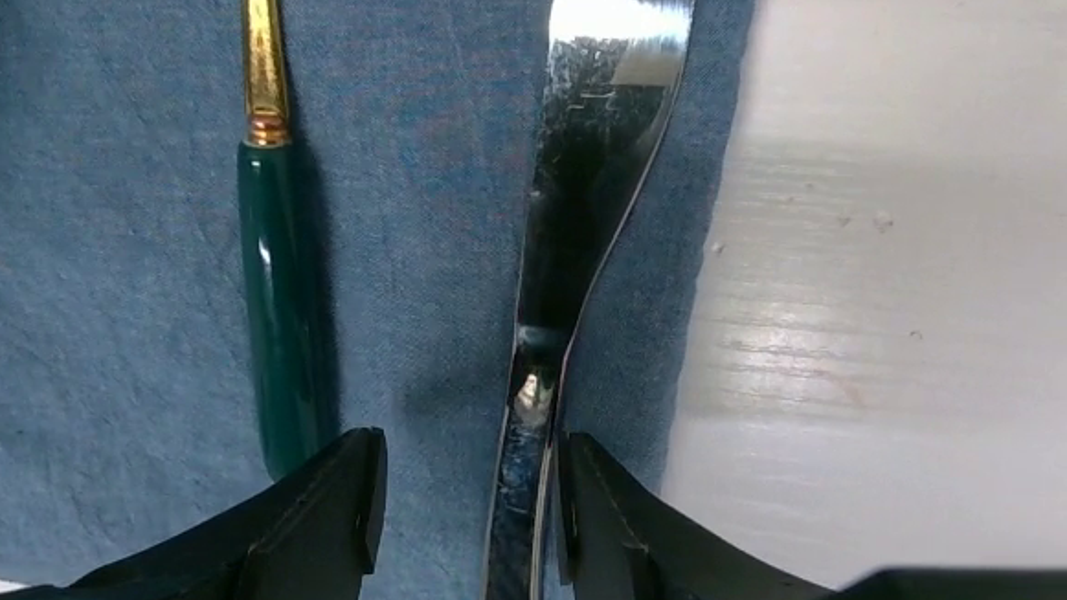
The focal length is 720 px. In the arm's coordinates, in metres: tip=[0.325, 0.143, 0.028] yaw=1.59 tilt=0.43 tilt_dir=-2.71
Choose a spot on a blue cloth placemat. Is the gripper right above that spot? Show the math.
Blue cloth placemat: at (72, 424)
Going straight down, the gripper lands at: (475, 426)
Offset right in the image ≈ -0.101 m
Offset up in the image ≈ -0.011 m
Image right, in the arm's axes = (cos(yaw), sin(yaw)) = (cos(1.59), sin(1.59)) = (-0.019, 1.000)
Image up, in the arm's axes = (-sin(yaw), cos(yaw)) = (-1.000, -0.019)
Move = offset right × image right + offset up × image up = -0.101 × (-0.019, 1.000) + (-0.011) × (-1.000, -0.019) = (0.013, -0.101) m
New position = tip + move = (0.325, 0.143) + (0.013, -0.101) = (0.338, 0.042) m
Distance to move = √(0.013² + (-0.101)²) = 0.102 m
Lined up (within 0.02 m)? 0.102 ≥ 0.02, so no
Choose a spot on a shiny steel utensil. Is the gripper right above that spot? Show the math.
Shiny steel utensil: at (619, 24)
Going straight down, the gripper lands at: (475, 426)
Offset right in the image ≈ 0.025 m
Offset up in the image ≈ 0.080 m
Image right, in the arm's axes = (cos(yaw), sin(yaw)) = (cos(1.59), sin(1.59)) = (-0.019, 1.000)
Image up, in the arm's axes = (-sin(yaw), cos(yaw)) = (-1.000, -0.019)
Move = offset right × image right + offset up × image up = 0.025 × (-0.019, 1.000) + 0.080 × (-1.000, -0.019) = (-0.080, 0.023) m
New position = tip + move = (0.325, 0.143) + (-0.080, 0.023) = (0.245, 0.166) m
Distance to move = √((-0.080)² + 0.023²) = 0.083 m
Lined up (within 0.02 m)? 0.083 ≥ 0.02, so no
